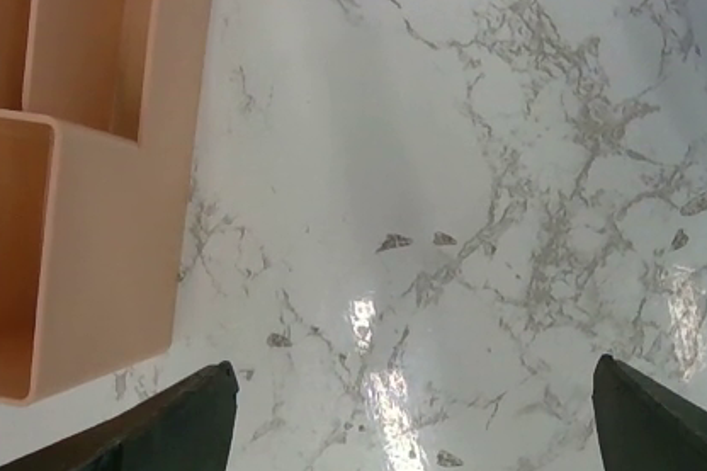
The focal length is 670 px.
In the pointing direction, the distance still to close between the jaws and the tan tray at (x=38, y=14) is 4.7 inches.
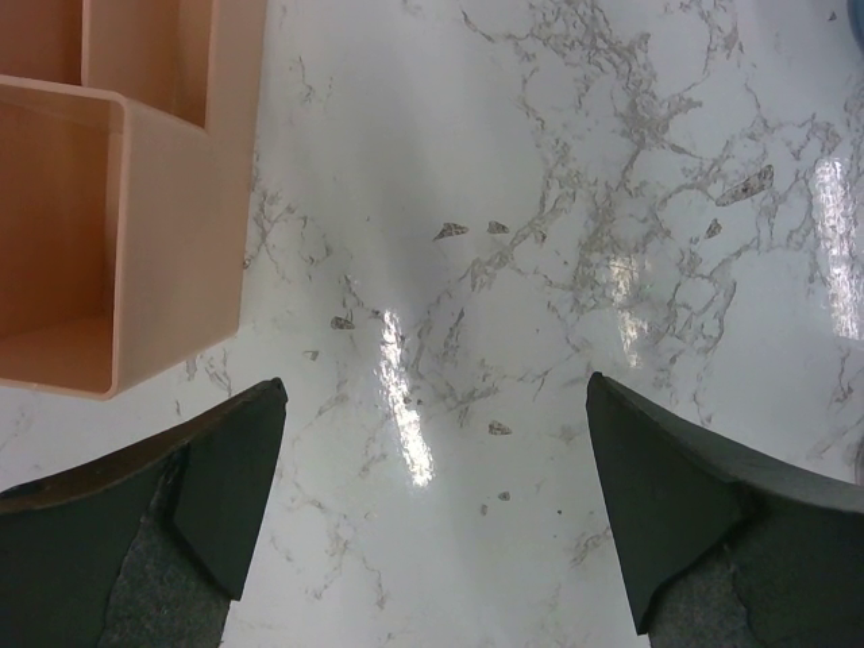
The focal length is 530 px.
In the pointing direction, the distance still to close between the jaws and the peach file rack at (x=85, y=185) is 3.9 inches.
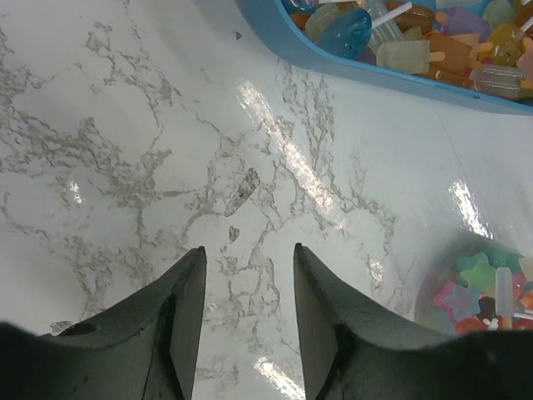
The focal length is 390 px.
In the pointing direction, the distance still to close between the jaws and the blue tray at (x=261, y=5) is 2.8 inches.
